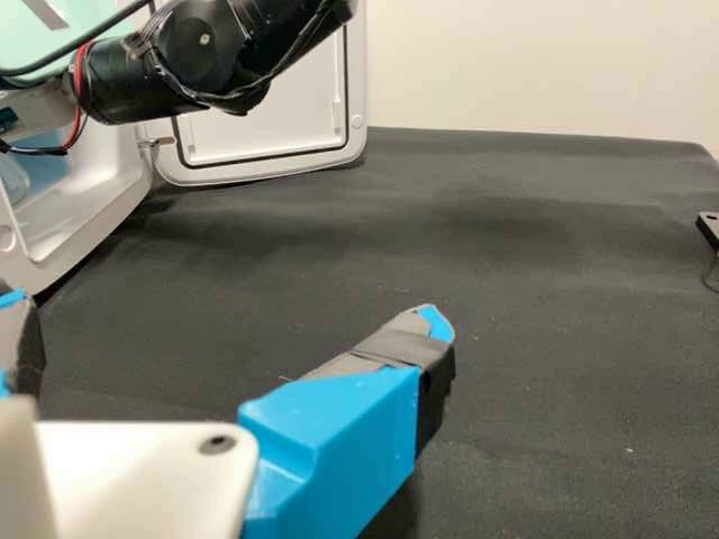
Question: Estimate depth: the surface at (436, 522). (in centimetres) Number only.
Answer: 23.1

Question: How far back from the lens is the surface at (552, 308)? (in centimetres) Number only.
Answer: 38.1

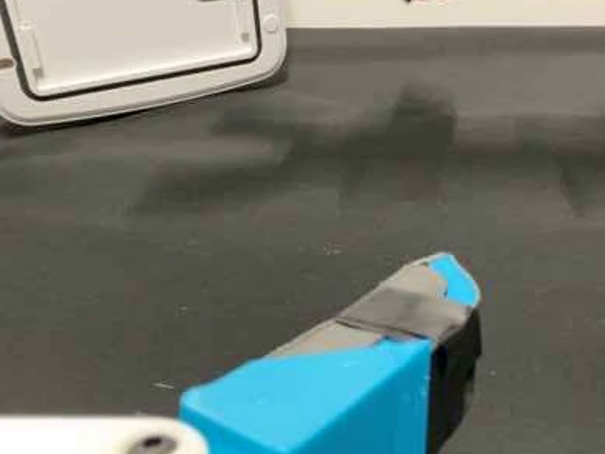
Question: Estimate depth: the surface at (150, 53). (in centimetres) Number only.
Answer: 62.3

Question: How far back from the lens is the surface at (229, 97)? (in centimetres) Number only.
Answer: 65.9

